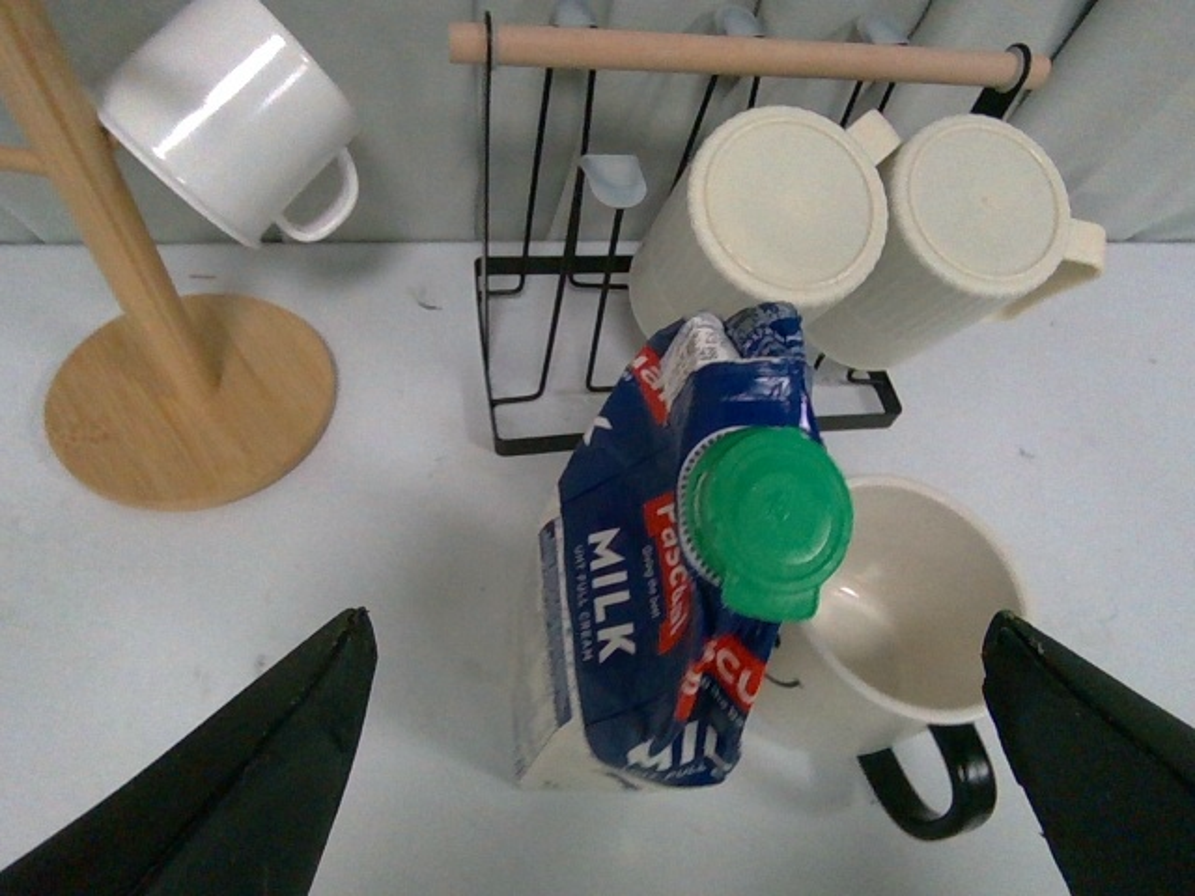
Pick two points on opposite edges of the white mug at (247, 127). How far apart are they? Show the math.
Actual span ~ 6.6 cm
Opposite edges: (179, 196), (315, 60)
Apparent span = sqrt((315 - 179)**2 + (196 - 60)**2) = 192 px
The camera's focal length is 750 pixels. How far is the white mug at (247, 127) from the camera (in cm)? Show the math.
Depth = focal length * actual span / apparent span = 750 * 6.6 / 192 = 25.8 cm
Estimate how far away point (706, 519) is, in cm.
14.2
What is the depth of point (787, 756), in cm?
30.8
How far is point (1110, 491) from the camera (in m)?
0.419
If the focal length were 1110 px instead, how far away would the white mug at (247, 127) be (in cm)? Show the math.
Depth = focal length * actual span / apparent span = 1110 * 6.6 / 192 = 38.2 cm
